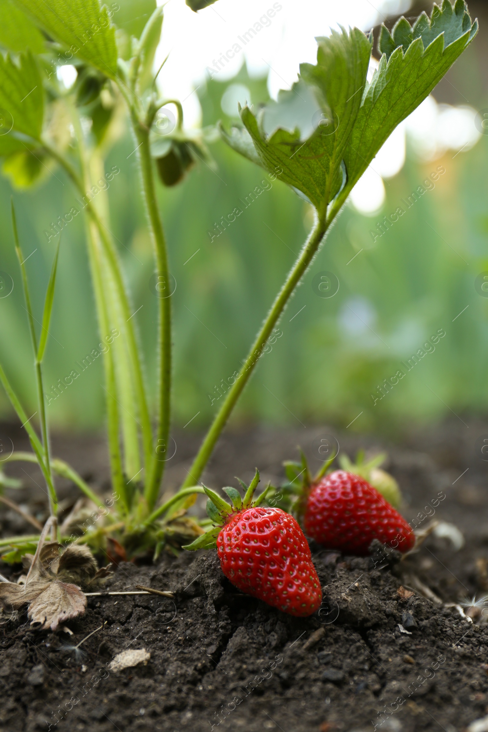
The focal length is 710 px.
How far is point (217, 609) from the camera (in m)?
0.183
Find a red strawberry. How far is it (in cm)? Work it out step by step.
Pixel: (263, 553)
Opposite edges: (206, 488), (315, 610)
Apparent size = √((315 - 206)² + (610 - 488)²) = 164 px
Physical size ≈ 4.0 cm
Distance = focal length · physical size / apparent size = 710 · 4.0 / 164 = 17.3 cm
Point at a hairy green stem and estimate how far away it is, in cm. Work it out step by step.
Pixel: (161, 321)
Opposite edges: (146, 127), (155, 502)
Apparent size = √((155 - 146)² + (502 - 127)²) = 375 px
Physical size ≈ 10.9 cm
Distance = focal length · physical size / apparent size = 710 · 10.9 / 375 = 20.6 cm
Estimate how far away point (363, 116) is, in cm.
17.4
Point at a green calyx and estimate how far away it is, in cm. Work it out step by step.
Pixel: (227, 510)
Opposite edges: (189, 549), (259, 477)
Apparent size = √((259 - 189)² + (549 - 477)²) = 100 px
Physical size ≈ 2.6 cm
Distance = focal length · physical size / apparent size = 710 · 2.6 / 100 = 18.5 cm
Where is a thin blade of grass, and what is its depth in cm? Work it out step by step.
Pixel: (37, 378)
Opposite edges: (11, 202), (55, 514)
Apparent size = √((55 - 11)² + (514 - 202)²) = 315 px
Physical size ≈ 8.5 cm
Distance = focal length · physical size / apparent size = 710 · 8.5 / 315 = 19.2 cm
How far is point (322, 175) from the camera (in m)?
0.178
